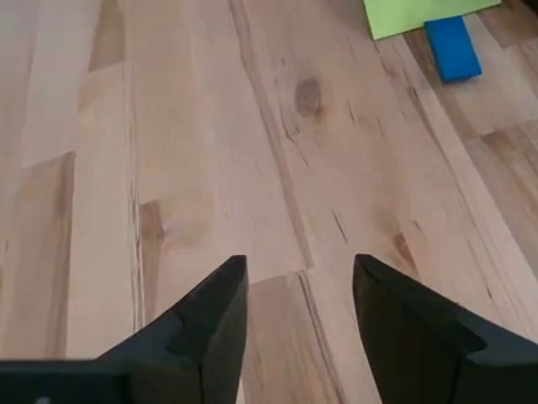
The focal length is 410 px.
Input: How wide do my fingers need to spread to hold the small blue block? Answer in m. Round it. Leave out the unit.
Output: 0.02
Input: How much distance separates the camera from the small blue block? Answer in m. Round it. Leave out the unit.
Output: 0.23
